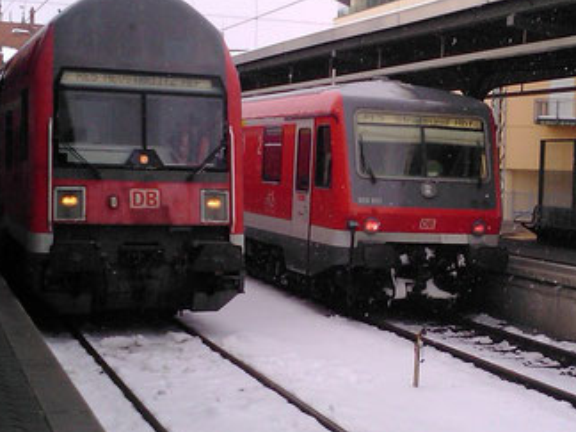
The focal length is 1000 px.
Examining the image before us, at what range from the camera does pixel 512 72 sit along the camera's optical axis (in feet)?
61.7

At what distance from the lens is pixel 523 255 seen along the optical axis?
625 inches

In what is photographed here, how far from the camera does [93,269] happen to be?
34.2ft

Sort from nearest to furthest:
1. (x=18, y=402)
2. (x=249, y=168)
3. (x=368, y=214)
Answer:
(x=18, y=402), (x=368, y=214), (x=249, y=168)

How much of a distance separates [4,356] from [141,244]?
9.23ft

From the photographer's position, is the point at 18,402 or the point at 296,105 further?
the point at 296,105

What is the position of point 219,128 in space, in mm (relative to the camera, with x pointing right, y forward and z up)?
(-735, 10990, 946)

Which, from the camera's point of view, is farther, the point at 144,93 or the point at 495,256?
the point at 495,256

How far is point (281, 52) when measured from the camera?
23.3m

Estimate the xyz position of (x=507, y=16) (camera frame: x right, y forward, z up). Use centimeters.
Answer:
(329, 1485, 299)

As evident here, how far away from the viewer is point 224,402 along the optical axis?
8.52 meters

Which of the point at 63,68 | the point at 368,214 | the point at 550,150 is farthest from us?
the point at 550,150

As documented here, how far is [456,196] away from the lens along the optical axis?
42.6 feet

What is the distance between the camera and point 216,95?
11.0 metres

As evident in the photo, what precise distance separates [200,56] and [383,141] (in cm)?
291

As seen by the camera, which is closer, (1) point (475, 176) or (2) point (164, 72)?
(2) point (164, 72)

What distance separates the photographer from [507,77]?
1912 cm

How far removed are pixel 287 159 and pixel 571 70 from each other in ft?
21.7

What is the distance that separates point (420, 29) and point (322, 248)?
6.06 meters

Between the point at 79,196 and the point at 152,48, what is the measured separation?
1.78 meters

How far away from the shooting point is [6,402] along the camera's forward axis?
6729mm

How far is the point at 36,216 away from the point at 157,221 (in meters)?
1.21

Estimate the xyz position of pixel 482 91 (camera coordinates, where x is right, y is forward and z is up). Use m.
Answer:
(3.67, 18.67, 2.35)
